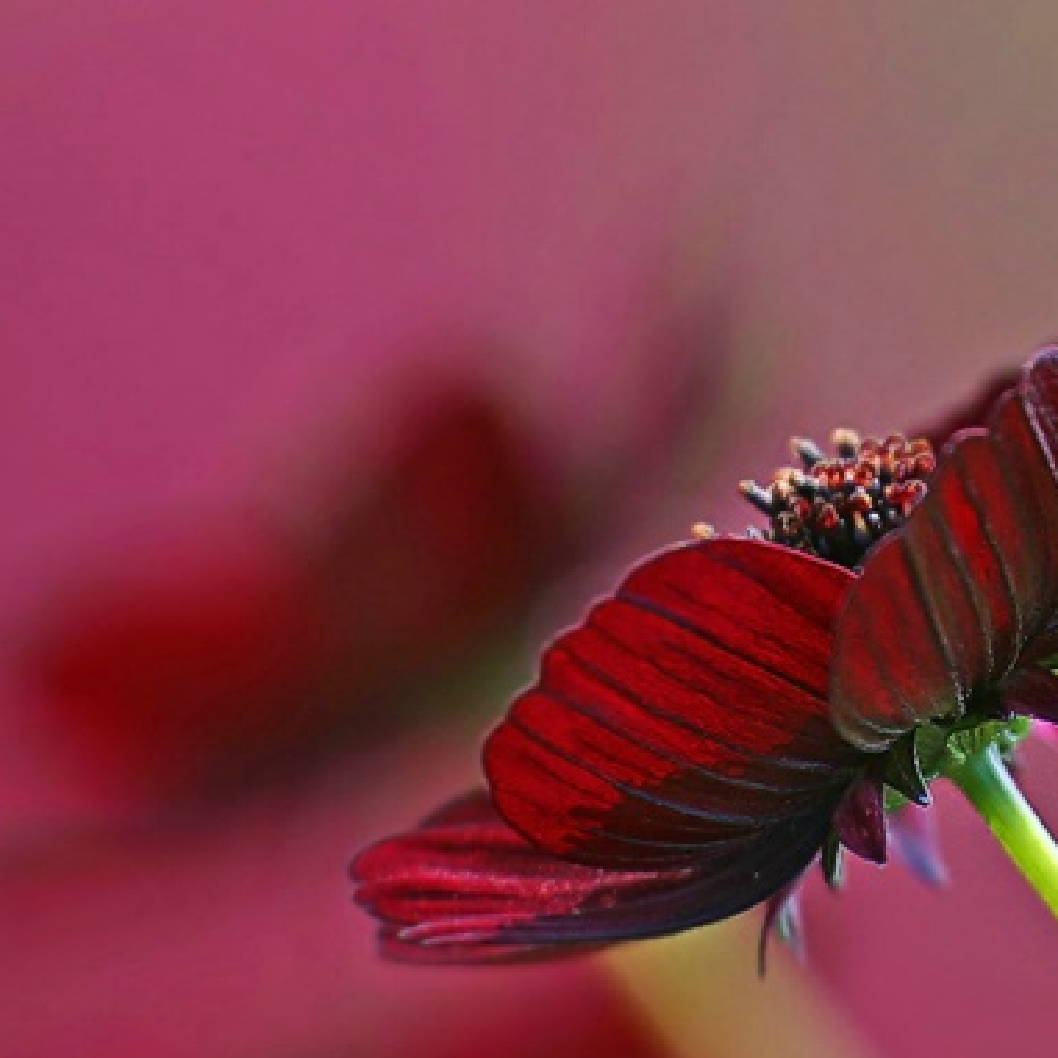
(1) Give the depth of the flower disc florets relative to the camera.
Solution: Close to 13.3 cm.
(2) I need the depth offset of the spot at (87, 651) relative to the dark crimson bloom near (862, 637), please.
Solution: That's about 7.9 cm.
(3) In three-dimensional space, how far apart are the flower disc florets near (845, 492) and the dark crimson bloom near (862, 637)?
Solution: Estimated: 3.4 cm.
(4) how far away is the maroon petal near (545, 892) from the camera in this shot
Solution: Maybe 11.5 cm.
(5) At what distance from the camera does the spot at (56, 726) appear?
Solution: That's 17.8 cm.
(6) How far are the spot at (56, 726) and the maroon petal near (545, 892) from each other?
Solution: It's about 7.0 cm.
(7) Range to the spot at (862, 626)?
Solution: The camera is 9.9 cm from the spot at (862, 626).
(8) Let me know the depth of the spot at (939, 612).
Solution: Around 10.1 cm.
